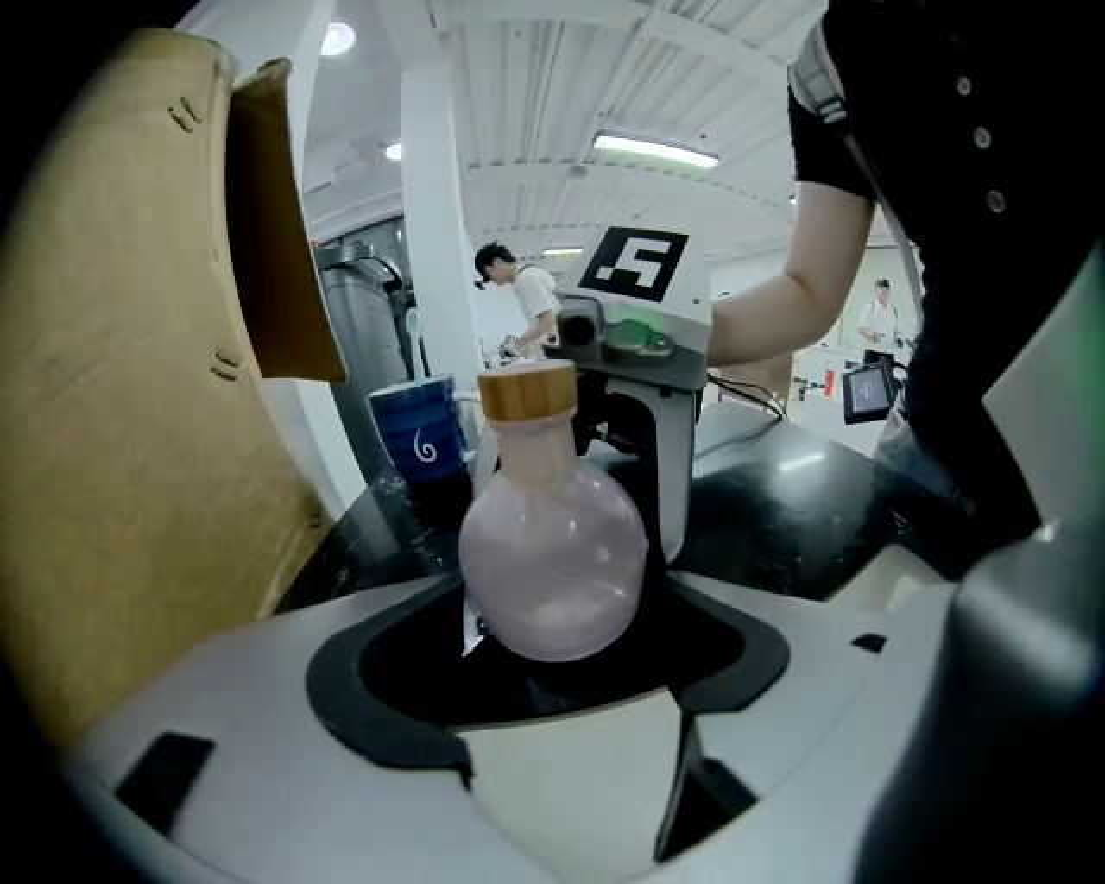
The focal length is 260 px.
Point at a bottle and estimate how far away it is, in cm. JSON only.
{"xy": [555, 544], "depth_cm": 6.6}
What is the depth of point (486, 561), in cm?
7.0
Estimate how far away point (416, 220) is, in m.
0.875
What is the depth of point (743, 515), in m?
0.144
